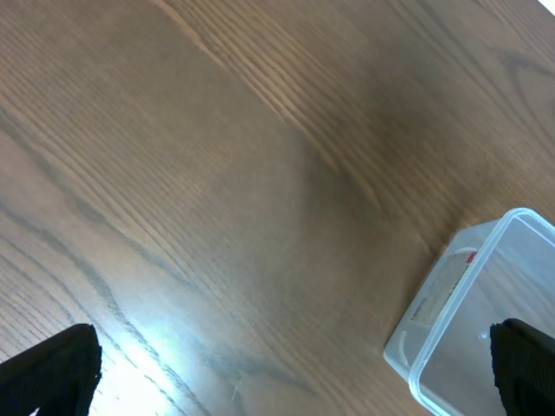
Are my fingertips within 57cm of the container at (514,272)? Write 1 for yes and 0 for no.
1
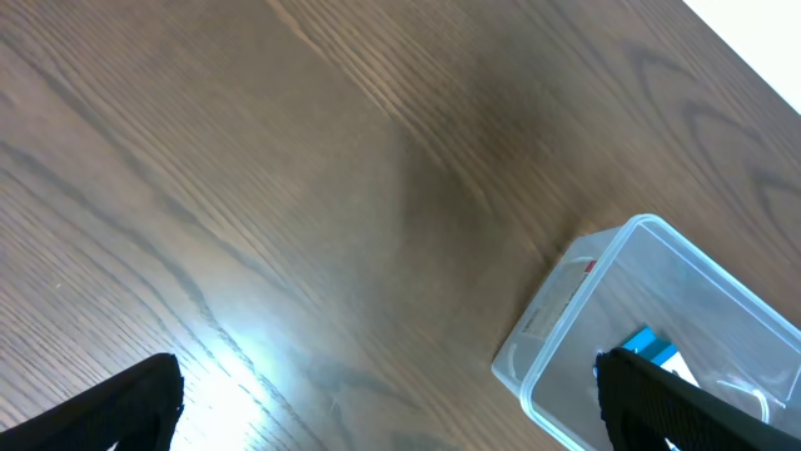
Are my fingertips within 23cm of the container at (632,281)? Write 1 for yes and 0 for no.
0
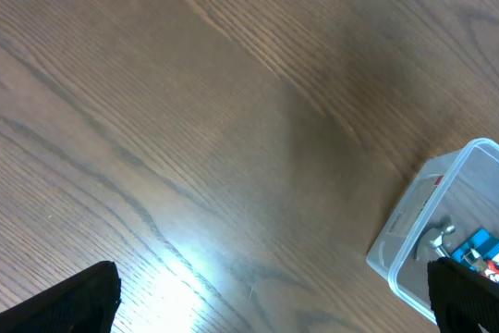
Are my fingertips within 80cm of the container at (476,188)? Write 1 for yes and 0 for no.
1
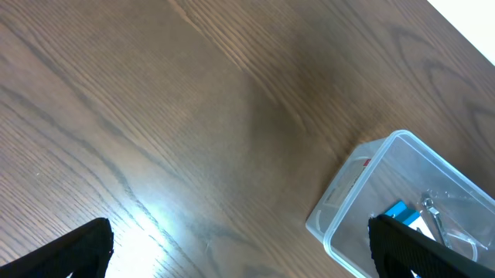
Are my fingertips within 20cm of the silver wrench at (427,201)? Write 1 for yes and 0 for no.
0
